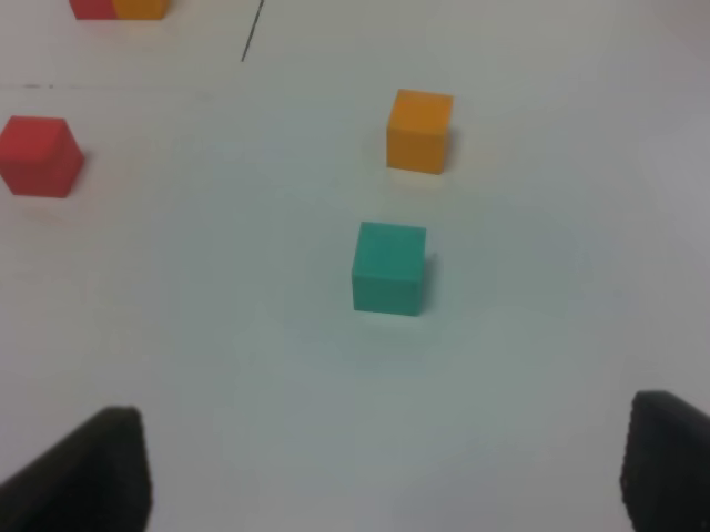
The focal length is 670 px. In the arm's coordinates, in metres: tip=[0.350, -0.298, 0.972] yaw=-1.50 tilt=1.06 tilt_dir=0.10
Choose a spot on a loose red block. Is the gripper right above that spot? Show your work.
Loose red block: at (41, 156)
Going straight down, the gripper lands: below the image
Error right in the image ≈ -0.223 m
Error up in the image ≈ 0.292 m
Image right, in the arm's axes = (cos(yaw), sin(yaw)) = (cos(-1.50), sin(-1.50)) = (0.071, -0.997)
Image up, in the arm's axes = (-sin(yaw), cos(yaw)) = (0.997, 0.071)
Move = error right × image right + error up × image up = -0.223 × (0.071, -0.997) + 0.292 × (0.997, 0.071) = (0.275, 0.243) m
Goal = tip + move = (0.350, -0.298) + (0.275, 0.243) = (0.625, -0.055) m
Distance to move = √(0.275² + 0.243²) = 0.367 m
Lined up (within 0.02 m)? 0.367 ≥ 0.02, so no
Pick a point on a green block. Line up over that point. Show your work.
Green block: at (389, 269)
Going straight down, the gripper lands: below the image
Error right in the image ≈ 0.008 m
Error up in the image ≈ 0.191 m
Image right, in the arm's axes = (cos(yaw), sin(yaw)) = (cos(-1.50), sin(-1.50)) = (0.071, -0.997)
Image up, in the arm's axes = (-sin(yaw), cos(yaw)) = (0.997, 0.071)
Move = error right × image right + error up × image up = 0.008 × (0.071, -0.997) + 0.191 × (0.997, 0.071) = (0.191, 0.006) m
Goal = tip + move = (0.350, -0.298) + (0.191, 0.006) = (0.541, -0.292) m
Distance to move = √(0.191² + 0.006²) = 0.191 m
Lined up to begin with (within 0.02 m)? 0.191 ≥ 0.02, so no
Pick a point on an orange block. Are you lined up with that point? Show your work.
Orange block: at (421, 130)
Going straight down, the gripper lands: below the image
Error right in the image ≈ 0.033 m
Error up in the image ≈ 0.308 m
Image right, in the arm's axes = (cos(yaw), sin(yaw)) = (cos(-1.50), sin(-1.50)) = (0.071, -0.997)
Image up, in the arm's axes = (-sin(yaw), cos(yaw)) = (0.997, 0.071)
Move = error right × image right + error up × image up = 0.033 × (0.071, -0.997) + 0.308 × (0.997, 0.071) = (0.309, -0.011) m
Goal = tip + move = (0.350, -0.298) + (0.309, -0.011) = (0.659, -0.309) m
Distance to move = √(0.309² + (-0.011)²) = 0.309 m
Lined up (within 0.02 m)? 0.309 ≥ 0.02, so no
